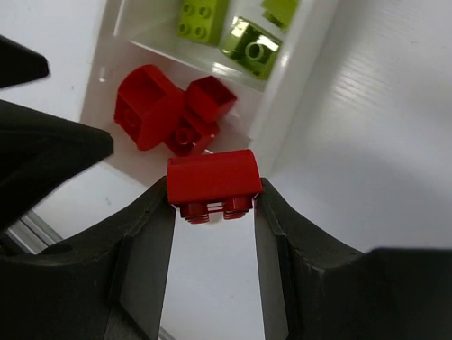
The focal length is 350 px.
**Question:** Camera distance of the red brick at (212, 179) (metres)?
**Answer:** approximately 0.124 m

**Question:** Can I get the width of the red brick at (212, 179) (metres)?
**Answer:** approximately 0.021 m

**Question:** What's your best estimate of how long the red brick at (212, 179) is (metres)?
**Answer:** approximately 0.033 m

